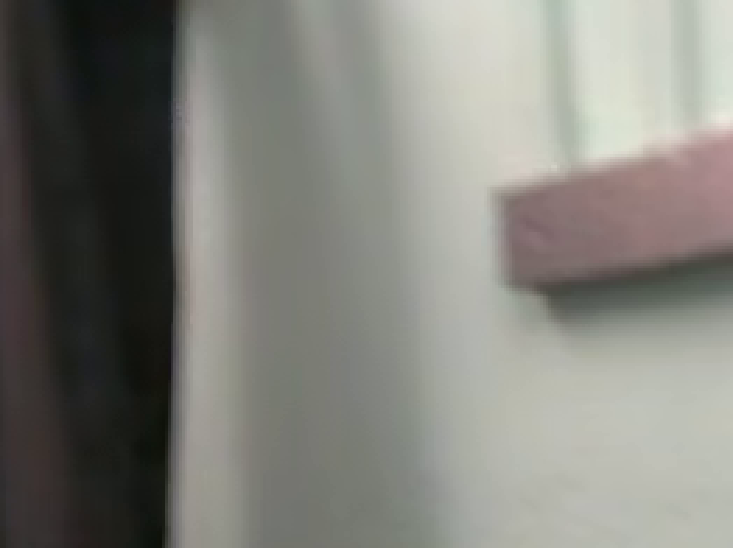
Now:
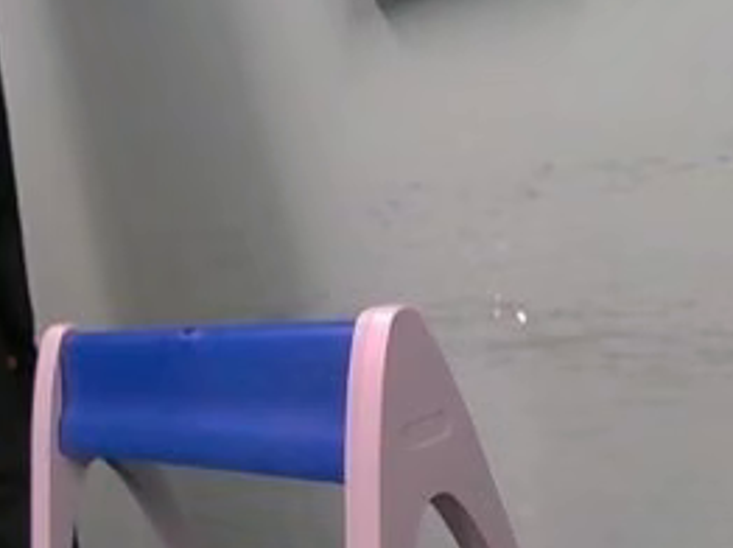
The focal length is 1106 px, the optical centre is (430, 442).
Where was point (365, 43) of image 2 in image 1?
[535, 343]
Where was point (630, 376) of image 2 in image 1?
out of view
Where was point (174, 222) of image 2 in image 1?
[326, 471]
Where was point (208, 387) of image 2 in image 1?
out of view
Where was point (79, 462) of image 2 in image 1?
out of view
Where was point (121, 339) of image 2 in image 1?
out of view
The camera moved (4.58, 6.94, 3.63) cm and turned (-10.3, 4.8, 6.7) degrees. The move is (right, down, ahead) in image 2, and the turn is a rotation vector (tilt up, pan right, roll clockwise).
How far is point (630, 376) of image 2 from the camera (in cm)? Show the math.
Match in image 1: out of view, so can't triangulate
Depth: about 83.9 cm
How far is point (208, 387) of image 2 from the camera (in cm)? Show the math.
Match in image 1: out of view, so can't triangulate
Depth: about 53.2 cm
